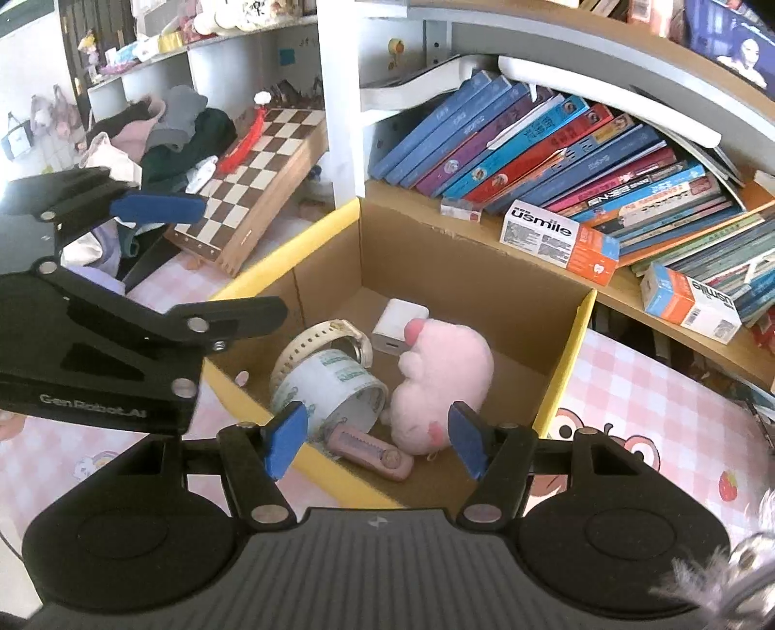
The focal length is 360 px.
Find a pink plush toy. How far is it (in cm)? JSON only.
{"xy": [443, 376], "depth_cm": 25.4}
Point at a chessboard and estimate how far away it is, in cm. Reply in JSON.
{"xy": [262, 160], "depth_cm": 44.8}
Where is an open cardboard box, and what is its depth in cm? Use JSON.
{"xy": [426, 262], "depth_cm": 33.7}
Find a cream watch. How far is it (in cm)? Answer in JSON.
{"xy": [320, 339], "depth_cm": 27.7}
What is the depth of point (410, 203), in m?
0.479
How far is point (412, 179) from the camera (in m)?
0.488
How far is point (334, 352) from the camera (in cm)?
26.4
